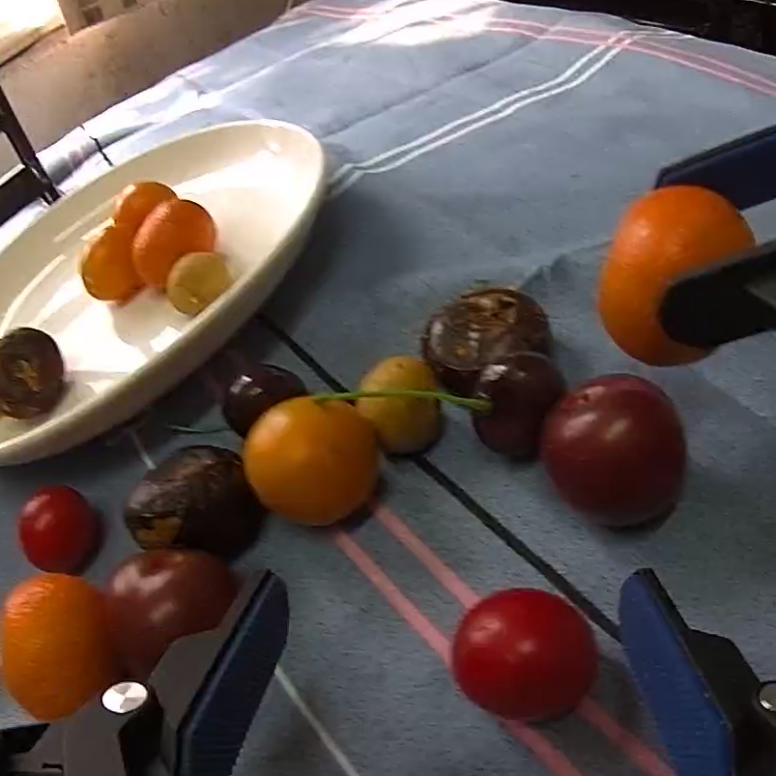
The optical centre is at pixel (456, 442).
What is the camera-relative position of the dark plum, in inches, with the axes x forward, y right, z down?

5.3, 1.5, 0.2

